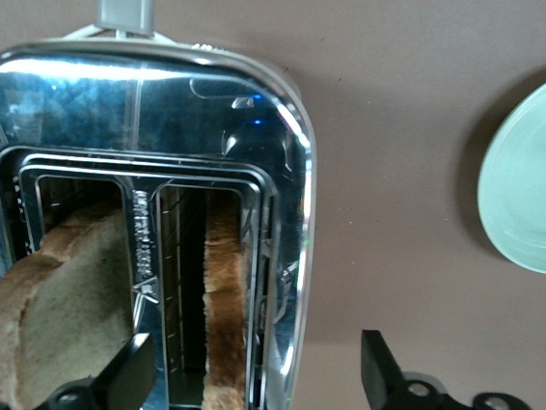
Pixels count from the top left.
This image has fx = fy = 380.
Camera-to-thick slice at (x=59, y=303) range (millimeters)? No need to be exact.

156 millimetres from the camera.

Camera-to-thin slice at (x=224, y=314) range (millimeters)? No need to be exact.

153 millimetres from the camera.

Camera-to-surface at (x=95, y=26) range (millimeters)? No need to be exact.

298 millimetres from the camera.

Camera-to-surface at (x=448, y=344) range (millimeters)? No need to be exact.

413 millimetres from the camera.

